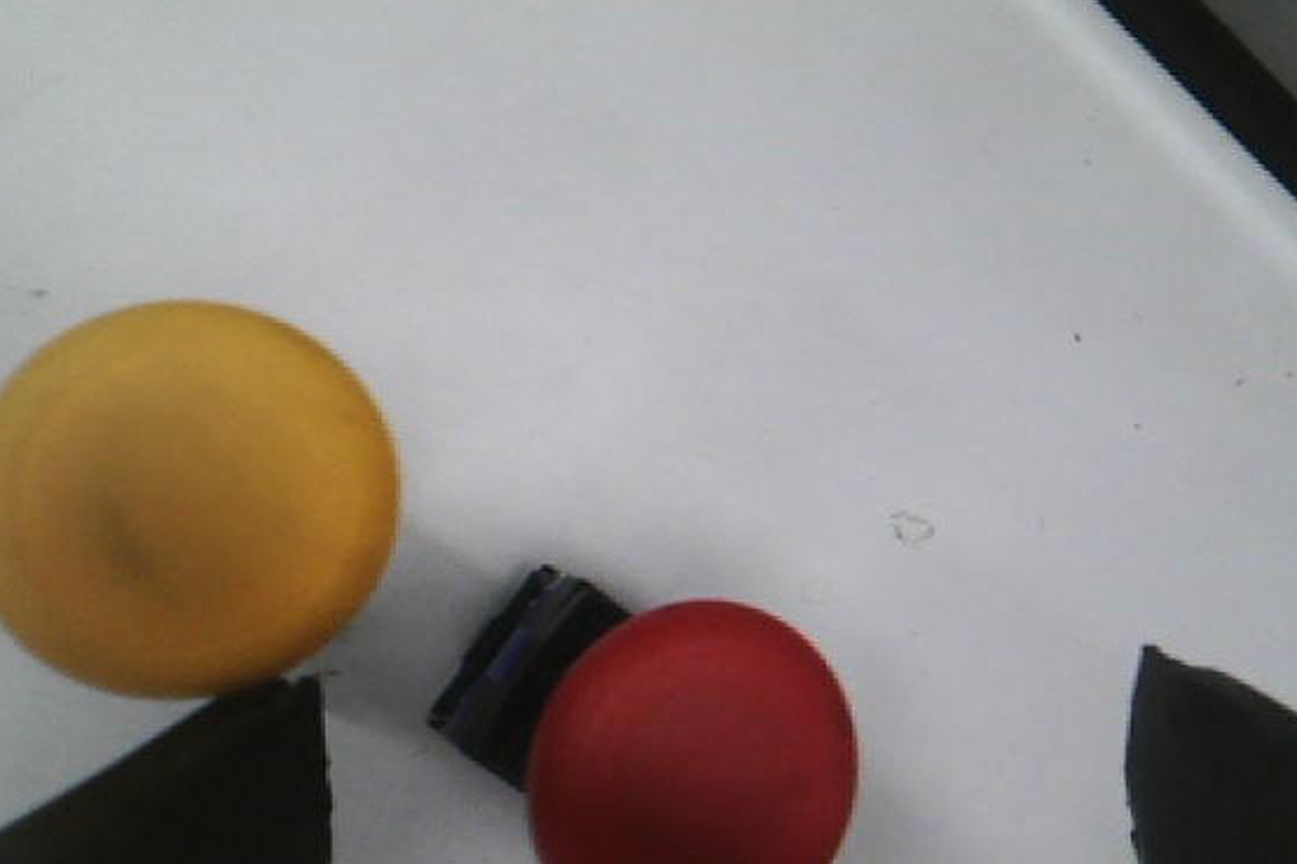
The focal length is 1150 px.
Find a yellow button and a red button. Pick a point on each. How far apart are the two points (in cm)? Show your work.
Yellow button: pixel (188, 467), depth ≈ 11.1 cm
Red button: pixel (691, 771), depth ≈ 12.7 cm
Difference across the image ≈ 5.8 cm
Depth difference = 12.7 - 11.1 = 1.6 cm
Total distance = √(difference across the image² + depth difference²) = √(5.8² + 1.6²) = 6.0 cm
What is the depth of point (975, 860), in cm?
22.4
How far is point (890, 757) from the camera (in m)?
0.219
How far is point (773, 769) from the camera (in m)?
0.130
